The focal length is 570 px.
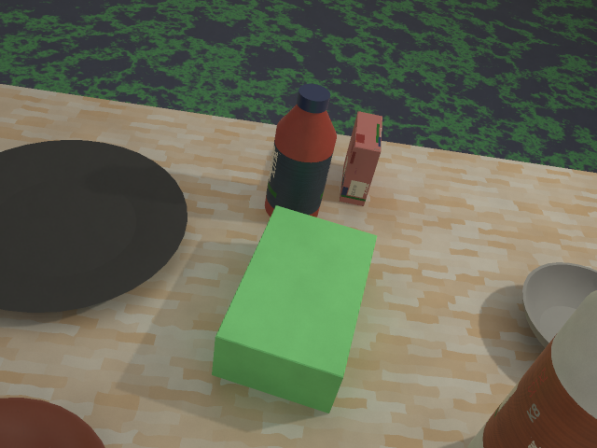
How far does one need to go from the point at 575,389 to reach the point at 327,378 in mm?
172

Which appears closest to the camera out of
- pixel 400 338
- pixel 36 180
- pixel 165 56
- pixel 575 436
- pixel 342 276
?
pixel 575 436

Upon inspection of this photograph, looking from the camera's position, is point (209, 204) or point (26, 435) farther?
point (209, 204)

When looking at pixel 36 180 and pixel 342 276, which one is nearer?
pixel 342 276

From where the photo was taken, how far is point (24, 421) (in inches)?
15.88

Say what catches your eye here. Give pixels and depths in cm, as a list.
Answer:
- box [296, 310]: 45.9 cm
- bottle [301, 154]: 54.2 cm
- plate [82, 223]: 56.0 cm

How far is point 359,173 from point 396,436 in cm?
27.7

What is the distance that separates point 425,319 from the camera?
545 mm

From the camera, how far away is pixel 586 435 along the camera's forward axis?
1.077 feet

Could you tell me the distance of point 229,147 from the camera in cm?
68.9

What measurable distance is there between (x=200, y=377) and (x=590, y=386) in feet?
0.938

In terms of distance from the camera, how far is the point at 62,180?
0.598 m

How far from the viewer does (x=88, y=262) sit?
0.526 metres

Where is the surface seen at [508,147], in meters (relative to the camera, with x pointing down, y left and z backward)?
(-0.261, -0.712, -1.935)

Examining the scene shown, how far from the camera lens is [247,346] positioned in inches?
16.85

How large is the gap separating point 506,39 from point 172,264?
2452 mm

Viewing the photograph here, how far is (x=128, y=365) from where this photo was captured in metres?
0.463

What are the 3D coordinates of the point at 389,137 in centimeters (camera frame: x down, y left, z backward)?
(-28.1, -29.7, -186.3)
